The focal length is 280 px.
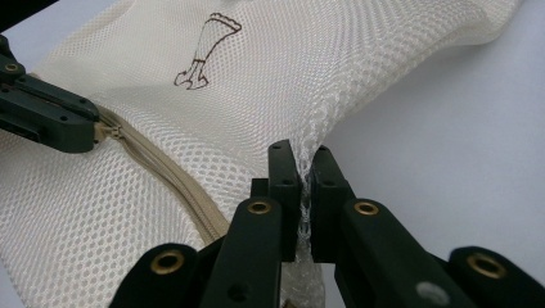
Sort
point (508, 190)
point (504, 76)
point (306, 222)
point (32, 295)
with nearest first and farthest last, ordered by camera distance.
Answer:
point (306, 222), point (32, 295), point (508, 190), point (504, 76)

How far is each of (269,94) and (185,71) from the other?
0.295 feet

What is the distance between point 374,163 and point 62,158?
18.9 cm

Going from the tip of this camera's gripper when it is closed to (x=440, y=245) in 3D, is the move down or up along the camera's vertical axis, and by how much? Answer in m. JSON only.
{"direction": "down", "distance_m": 0.040}

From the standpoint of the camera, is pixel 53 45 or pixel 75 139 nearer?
pixel 75 139

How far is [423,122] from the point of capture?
18.2cm

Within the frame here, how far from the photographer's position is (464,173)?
0.158 metres

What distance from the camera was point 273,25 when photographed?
0.217 metres

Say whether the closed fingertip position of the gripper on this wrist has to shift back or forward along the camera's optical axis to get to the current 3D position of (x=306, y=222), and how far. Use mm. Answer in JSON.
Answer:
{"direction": "back", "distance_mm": 26}

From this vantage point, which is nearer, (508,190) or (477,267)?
(477,267)

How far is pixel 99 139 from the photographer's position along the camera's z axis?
15.4cm

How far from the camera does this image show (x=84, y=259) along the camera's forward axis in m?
0.117

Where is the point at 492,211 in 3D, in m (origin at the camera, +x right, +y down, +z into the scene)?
(0.115, 0.030, 0.144)

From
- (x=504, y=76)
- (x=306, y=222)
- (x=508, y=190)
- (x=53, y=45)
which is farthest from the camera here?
(x=53, y=45)

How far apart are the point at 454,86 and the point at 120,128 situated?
0.723ft

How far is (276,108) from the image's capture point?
0.632 feet

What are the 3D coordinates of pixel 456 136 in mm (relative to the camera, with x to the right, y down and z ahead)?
(114, -11, 172)

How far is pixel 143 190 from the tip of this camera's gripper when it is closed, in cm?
7.1

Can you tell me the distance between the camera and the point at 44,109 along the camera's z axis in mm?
119

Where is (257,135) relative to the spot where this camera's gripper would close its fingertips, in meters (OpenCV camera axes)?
(-0.018, -0.019, 0.073)

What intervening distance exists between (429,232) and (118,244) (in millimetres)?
149

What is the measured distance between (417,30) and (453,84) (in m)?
0.094

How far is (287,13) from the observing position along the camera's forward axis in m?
0.218

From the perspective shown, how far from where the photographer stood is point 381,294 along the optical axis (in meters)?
0.051

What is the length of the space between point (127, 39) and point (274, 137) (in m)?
0.215

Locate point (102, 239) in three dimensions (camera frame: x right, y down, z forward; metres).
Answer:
(-0.074, 0.037, 0.120)

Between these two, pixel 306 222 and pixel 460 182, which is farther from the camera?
pixel 460 182
